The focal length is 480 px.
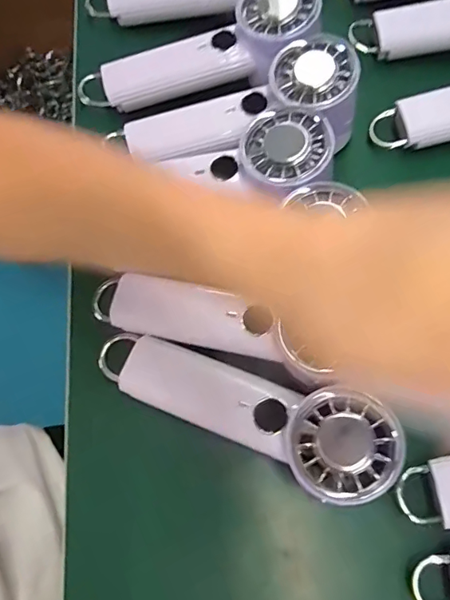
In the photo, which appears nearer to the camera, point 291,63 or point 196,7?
point 291,63

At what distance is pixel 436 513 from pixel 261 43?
1.142 ft

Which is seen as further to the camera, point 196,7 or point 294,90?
point 196,7

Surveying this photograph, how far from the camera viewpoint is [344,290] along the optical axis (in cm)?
12.2

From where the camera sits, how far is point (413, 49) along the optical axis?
40.6 cm

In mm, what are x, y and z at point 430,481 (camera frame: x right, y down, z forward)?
(128, 113, 284)

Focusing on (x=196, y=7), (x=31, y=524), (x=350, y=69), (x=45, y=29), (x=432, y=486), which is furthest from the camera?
(x=45, y=29)

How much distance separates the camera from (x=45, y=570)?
36.2 centimetres

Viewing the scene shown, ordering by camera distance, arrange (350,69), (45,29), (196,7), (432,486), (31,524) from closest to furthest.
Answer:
1. (432,486)
2. (350,69)
3. (31,524)
4. (196,7)
5. (45,29)

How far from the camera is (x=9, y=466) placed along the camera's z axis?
16.19 inches

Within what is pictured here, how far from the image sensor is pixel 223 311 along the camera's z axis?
306 millimetres

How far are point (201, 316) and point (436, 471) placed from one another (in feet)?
0.58

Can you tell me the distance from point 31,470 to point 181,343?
20.8 centimetres

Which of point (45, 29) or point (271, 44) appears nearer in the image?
point (271, 44)

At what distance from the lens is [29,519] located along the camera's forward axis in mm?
373

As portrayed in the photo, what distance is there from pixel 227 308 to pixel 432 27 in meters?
0.30

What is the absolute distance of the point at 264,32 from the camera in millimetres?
364

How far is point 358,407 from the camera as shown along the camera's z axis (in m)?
0.26

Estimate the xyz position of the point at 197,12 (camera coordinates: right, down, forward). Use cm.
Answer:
(-2.2, -24.6, 42.3)

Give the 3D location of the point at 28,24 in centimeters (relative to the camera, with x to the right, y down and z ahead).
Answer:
(-43.5, -61.2, 111.8)

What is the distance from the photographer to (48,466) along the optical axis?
1.388 ft
